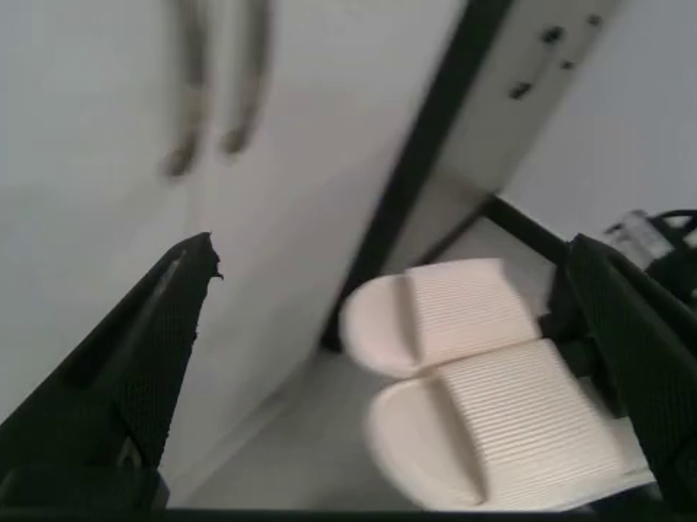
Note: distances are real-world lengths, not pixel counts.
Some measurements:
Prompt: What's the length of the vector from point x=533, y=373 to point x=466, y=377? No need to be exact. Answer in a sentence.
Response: Point x=466, y=377 lies at a distance from point x=533, y=373 of about 34 millimetres.

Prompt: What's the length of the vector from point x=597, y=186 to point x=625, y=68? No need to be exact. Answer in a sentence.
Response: Point x=625, y=68 lies at a distance from point x=597, y=186 of about 301 millimetres.

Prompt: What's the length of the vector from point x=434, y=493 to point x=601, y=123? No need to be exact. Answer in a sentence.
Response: Point x=601, y=123 lies at a distance from point x=434, y=493 of about 1240 millimetres.

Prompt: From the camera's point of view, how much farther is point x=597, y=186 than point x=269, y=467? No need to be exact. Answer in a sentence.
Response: With point x=269, y=467 set to zero depth, point x=597, y=186 sits at 509 millimetres.

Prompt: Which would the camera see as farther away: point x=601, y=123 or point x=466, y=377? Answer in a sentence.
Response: Between point x=601, y=123 and point x=466, y=377, the more distant from the lens is point x=601, y=123.

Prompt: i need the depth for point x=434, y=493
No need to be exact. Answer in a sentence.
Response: From the lens, point x=434, y=493 is about 231 millimetres away.

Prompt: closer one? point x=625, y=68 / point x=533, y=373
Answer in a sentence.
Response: Out of point x=625, y=68 and point x=533, y=373, closest to the camera is point x=533, y=373.

